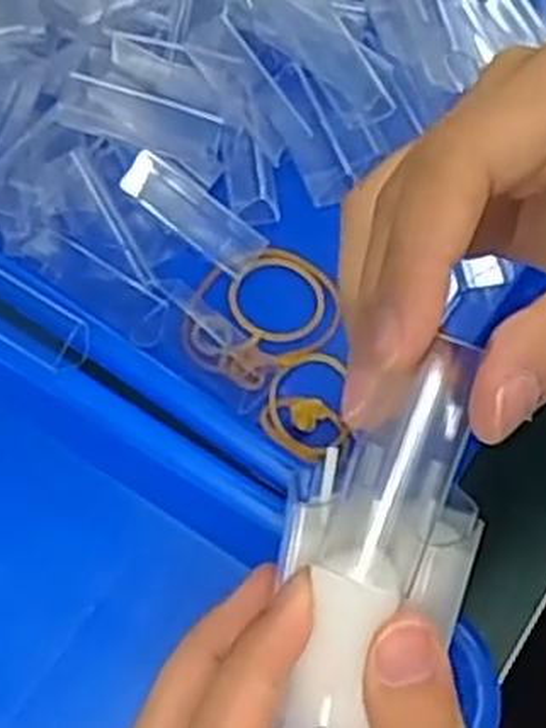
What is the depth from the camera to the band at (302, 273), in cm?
36.8
